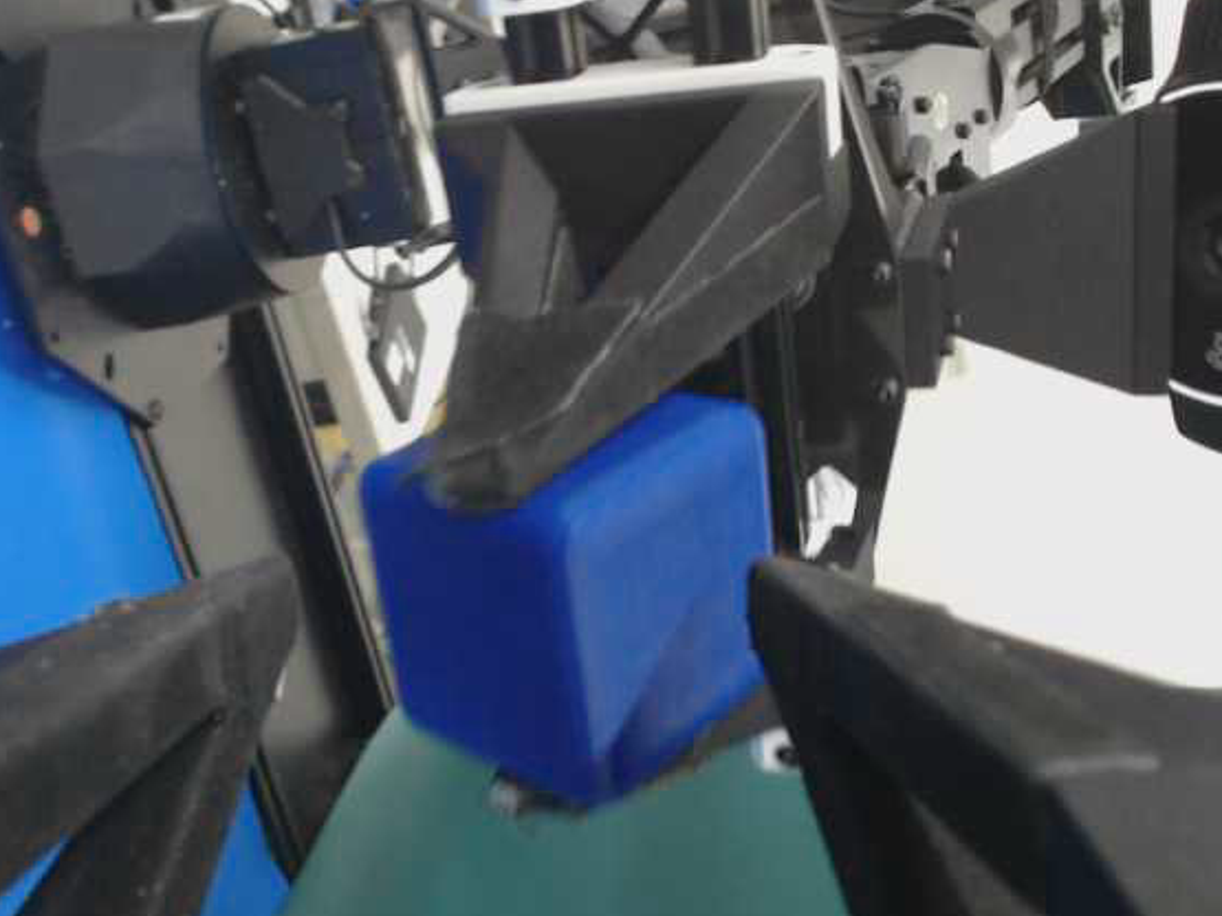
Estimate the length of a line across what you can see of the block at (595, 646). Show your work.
True span ≈ 4.1 cm
Edges: (563, 474), (622, 792)
Span in pixels = √((622 − 563)² + (792 − 474)²) = 323 px
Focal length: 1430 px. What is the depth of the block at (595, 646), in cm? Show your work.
Depth = focal length × true span ÷ span in pixels = 1430 × 4.1 ÷ 323 = 18.2 cm
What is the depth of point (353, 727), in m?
0.848
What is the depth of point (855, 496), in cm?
27.4
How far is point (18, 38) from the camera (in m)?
0.554
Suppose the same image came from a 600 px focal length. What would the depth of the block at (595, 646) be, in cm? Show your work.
Depth = focal length × true span ÷ span in pixels = 600 × 4.1 ÷ 323 = 7.6 cm
